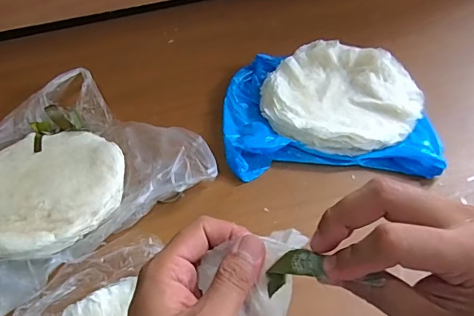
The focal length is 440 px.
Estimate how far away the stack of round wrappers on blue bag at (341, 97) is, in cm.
65.0
